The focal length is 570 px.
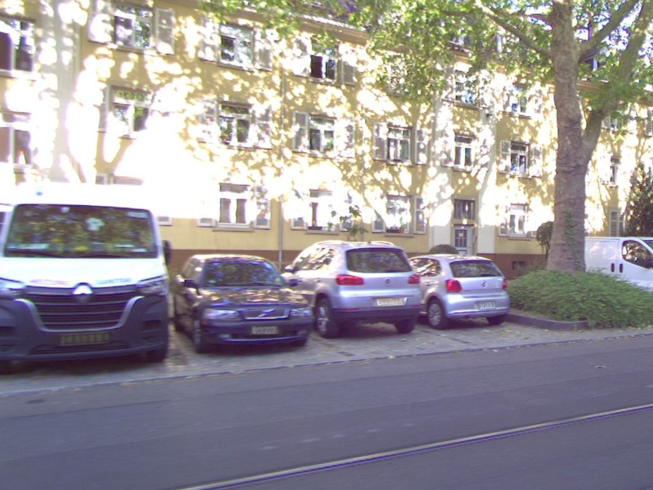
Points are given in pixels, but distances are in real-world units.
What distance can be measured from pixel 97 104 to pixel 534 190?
19.2 m

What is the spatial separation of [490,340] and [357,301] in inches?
93.4

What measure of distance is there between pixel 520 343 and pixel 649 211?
21.4 m

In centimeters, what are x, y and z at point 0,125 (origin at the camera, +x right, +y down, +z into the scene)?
(-1080, -385, 2145)

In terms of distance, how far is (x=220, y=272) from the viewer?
1158 cm

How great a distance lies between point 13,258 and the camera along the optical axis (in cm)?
756

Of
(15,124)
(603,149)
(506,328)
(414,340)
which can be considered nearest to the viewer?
(414,340)

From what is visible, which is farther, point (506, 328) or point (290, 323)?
point (506, 328)

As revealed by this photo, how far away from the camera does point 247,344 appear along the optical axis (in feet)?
29.1

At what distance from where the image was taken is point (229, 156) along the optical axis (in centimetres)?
2223

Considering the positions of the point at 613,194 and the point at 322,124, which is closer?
the point at 322,124

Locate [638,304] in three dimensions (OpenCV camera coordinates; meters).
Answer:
(6.71, 1.25, 11.42)

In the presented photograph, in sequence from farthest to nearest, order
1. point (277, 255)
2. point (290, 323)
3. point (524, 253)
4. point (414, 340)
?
1. point (524, 253)
2. point (277, 255)
3. point (414, 340)
4. point (290, 323)

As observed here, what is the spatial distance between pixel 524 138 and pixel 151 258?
2314 cm

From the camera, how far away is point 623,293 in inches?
449

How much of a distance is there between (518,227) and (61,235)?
23.2 metres

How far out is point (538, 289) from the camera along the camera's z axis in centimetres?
1208

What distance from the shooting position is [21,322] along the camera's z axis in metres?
7.19

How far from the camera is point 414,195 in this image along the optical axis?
980 inches

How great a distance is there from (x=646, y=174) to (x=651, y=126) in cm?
623

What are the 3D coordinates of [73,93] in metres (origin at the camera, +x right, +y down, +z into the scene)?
(-8.12, -4.78, 20.42)

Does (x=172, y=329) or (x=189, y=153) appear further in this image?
(x=189, y=153)

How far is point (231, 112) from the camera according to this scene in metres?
22.4
